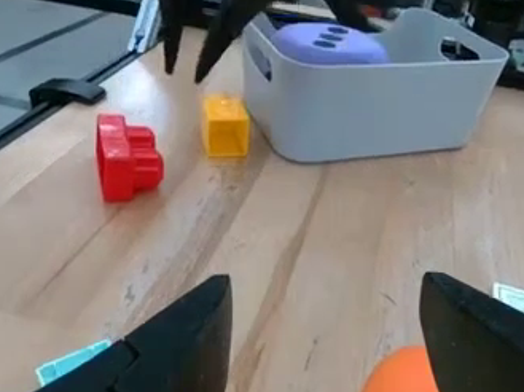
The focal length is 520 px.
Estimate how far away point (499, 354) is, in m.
0.07
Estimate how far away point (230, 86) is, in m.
0.50
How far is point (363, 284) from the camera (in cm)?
29.6
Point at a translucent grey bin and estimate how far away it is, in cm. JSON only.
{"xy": [333, 112], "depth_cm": 37.2}
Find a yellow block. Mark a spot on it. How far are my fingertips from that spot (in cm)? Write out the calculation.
Where the fingertips would meet: pixel (324, 293), depth ~ 10.9 cm
Yellow block: pixel (225, 115), depth ~ 38.5 cm
Forward = object depth - fingertip depth = 38.5 - 10.9 = 27.6 cm
Right of the fingertips ~ -4.7 cm
Down from the fingertips ~ -8.6 cm
Straight-line distance = sqrt(forward**2 + right**2 + down**2) = sqrt(27.6**2 + (-4.7)**2 + (-8.6)**2) = 29.3 cm
